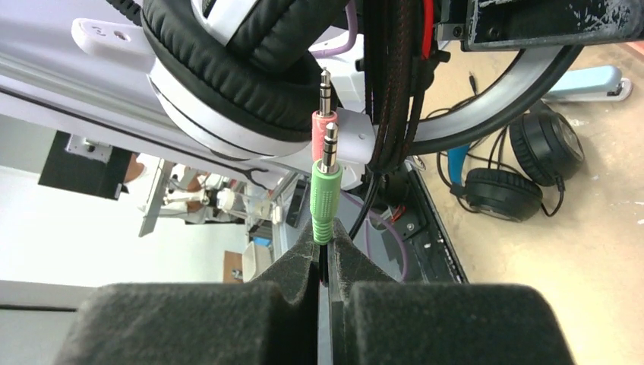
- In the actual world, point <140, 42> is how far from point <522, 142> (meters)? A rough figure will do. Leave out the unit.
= 0.43
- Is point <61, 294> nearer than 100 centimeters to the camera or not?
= No.
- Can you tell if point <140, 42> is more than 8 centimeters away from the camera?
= Yes.
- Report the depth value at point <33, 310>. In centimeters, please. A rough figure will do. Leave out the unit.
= 200
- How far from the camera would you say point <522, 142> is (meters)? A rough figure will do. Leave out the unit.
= 0.41
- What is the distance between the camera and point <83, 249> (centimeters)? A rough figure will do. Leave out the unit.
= 234
